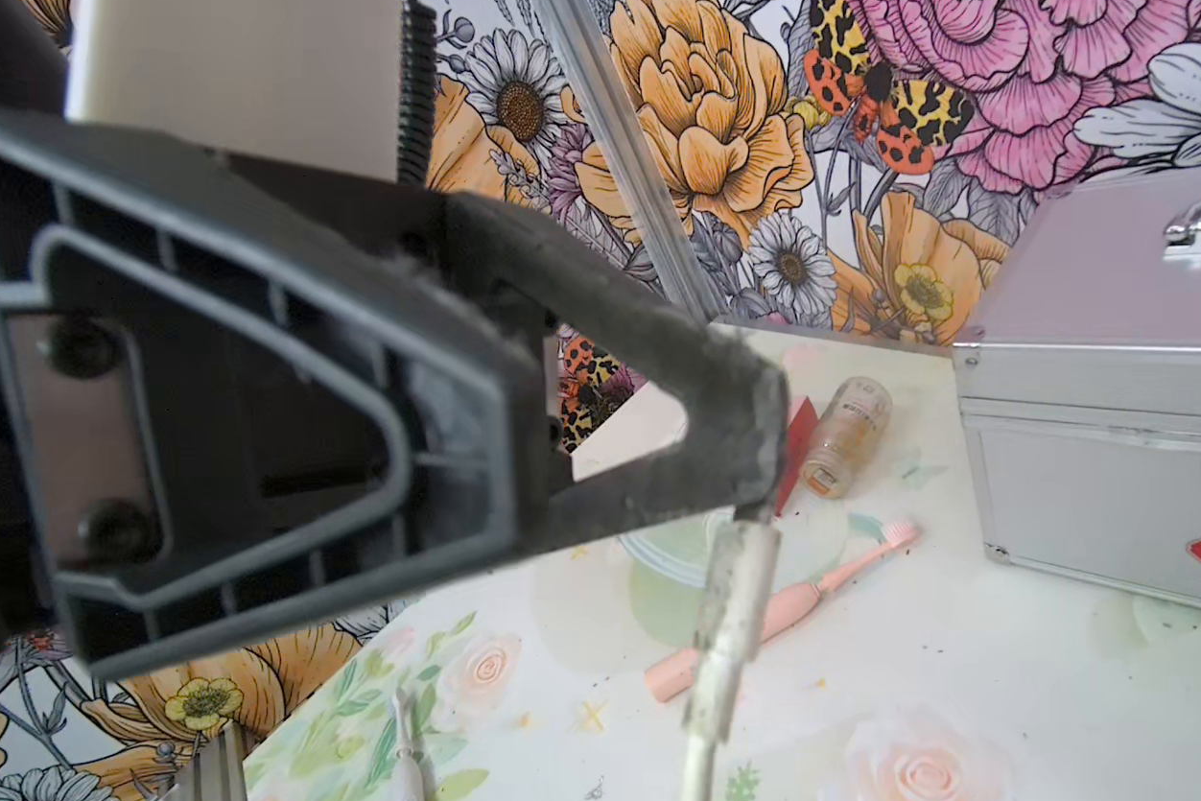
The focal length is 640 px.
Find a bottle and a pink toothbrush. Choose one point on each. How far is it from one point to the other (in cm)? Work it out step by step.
Bottle: at (846, 438), depth: about 51.9 cm
Pink toothbrush: at (673, 674), depth: about 46.7 cm
Gap across the image: about 21.4 cm
Depth gap = 51.9 - 46.7 = 5.2 cm
Total distance = sqrt(gap across the image^2 + depth gap^2) = sqrt(21.4^2 + 5.2^2) = 22.0 cm
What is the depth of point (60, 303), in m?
0.074
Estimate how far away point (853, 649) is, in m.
0.433
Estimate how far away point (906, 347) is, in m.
0.629
